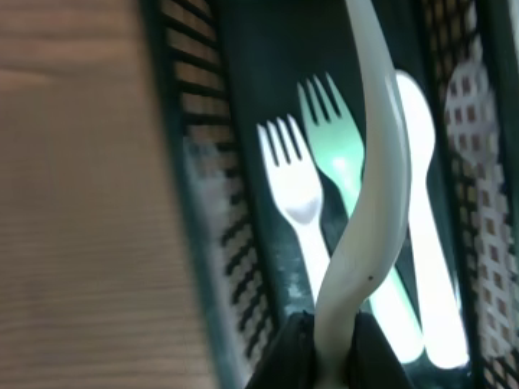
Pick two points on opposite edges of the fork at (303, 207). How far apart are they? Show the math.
Physical size ≈ 2.1 cm
Opposite edges: (283, 214), (321, 202)
Apparent size = √((321 − 283)² + (214 − 202)²) = 40 px
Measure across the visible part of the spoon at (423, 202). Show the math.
Physical size ≈ 15.9 cm
Opposite edges: (404, 73), (449, 368)
Apparent size = √((449 − 404)² + (368 − 73)²) = 298 px
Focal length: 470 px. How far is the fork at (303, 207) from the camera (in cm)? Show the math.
Depth = focal length × physical size / apparent size = 470 × 2.1 / 40 = 24.7 cm
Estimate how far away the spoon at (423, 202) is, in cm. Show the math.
Depth = focal length × physical size / apparent size = 470 × 15.9 / 298 = 25.1 cm
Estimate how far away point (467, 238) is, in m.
0.228
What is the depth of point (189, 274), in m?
0.255
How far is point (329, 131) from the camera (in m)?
0.240
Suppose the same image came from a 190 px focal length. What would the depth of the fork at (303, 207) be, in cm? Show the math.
Depth = focal length × physical size / apparent size = 190 × 2.1 / 40 = 10.0 cm
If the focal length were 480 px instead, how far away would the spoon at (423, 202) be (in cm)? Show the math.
Depth = focal length × physical size / apparent size = 480 × 15.9 / 298 = 25.6 cm
